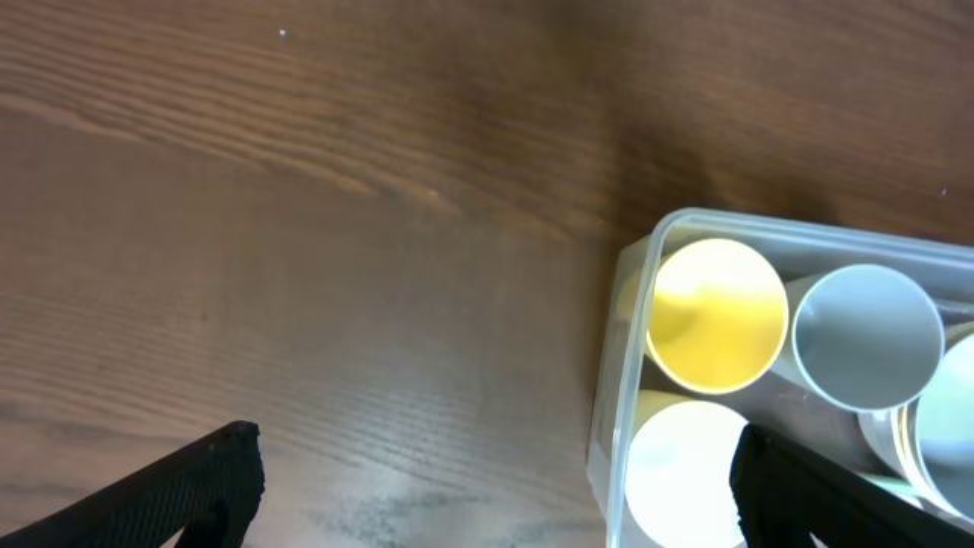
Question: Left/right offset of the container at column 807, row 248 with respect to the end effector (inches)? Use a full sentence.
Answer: I need to move sideways to line up with the container at column 807, row 248, and the move is 6.6 in right.

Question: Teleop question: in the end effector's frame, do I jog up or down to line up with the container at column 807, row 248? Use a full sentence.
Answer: For pointing at the container at column 807, row 248, the required vertical shift in gripper coordinates is down.

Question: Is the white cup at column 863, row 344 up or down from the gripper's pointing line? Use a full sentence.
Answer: To aim directly at the white cup at column 863, row 344, the end effector must shift, in its own frame, down.

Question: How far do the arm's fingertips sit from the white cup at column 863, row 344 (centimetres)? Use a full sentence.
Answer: The gap between the jaw tips and the white cup at column 863, row 344 is about 28.7 cm.

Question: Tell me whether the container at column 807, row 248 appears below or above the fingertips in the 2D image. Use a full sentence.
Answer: In the 2D image, the container at column 807, row 248 is above the fingertips.

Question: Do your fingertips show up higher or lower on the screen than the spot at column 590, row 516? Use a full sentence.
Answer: In the photo, the fingertips appear higher than the spot at column 590, row 516.

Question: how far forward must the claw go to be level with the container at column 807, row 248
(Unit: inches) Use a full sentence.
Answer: Only counting the approach direction, the container at column 807, row 248 is forward of the fingertip plane by 6.6 in.

